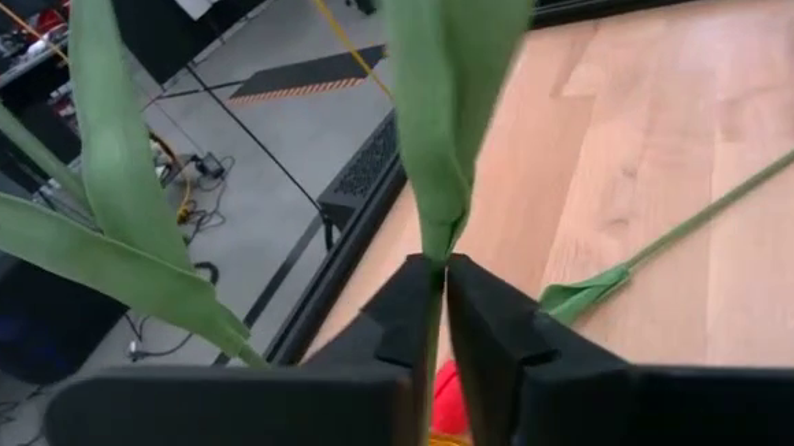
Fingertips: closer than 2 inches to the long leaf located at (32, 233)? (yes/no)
No.
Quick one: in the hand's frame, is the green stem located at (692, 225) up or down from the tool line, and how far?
2.2 inches down.
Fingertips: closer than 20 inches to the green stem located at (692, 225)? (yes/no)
Yes.
